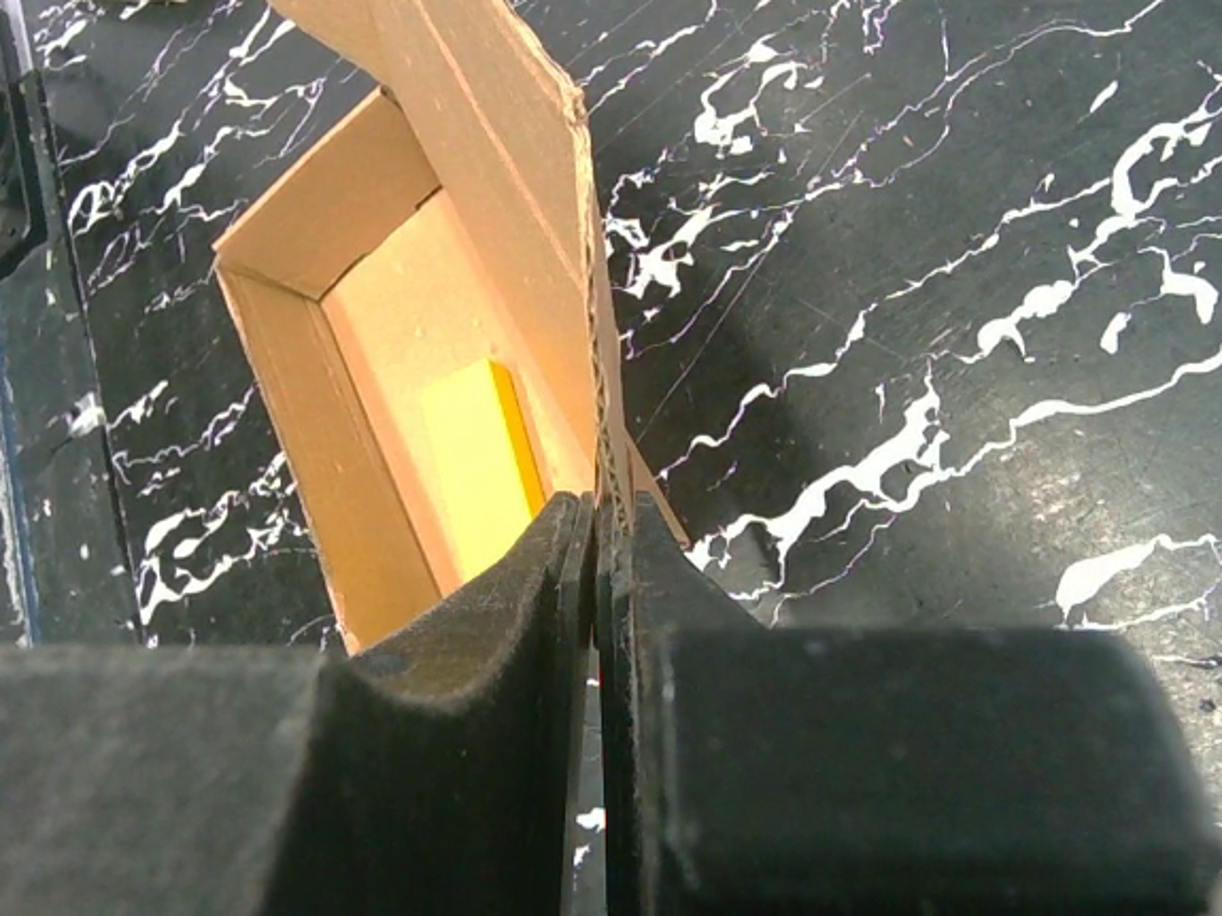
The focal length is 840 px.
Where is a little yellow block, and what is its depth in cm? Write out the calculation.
Position in the image: (487, 485)
Endpoints: (434, 482), (532, 453)
Apparent span = sqrt((532 - 434)^2 + (482 - 453)^2) = 102 px
Actual span: about 3.6 cm
Depth = focal length * actual span / apparent span = 840 * 3.6 / 102 = 29.6 cm
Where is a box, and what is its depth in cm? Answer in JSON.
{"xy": [432, 245], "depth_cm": 32.8}
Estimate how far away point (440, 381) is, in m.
0.294
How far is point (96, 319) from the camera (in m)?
0.419
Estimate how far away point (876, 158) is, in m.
0.259
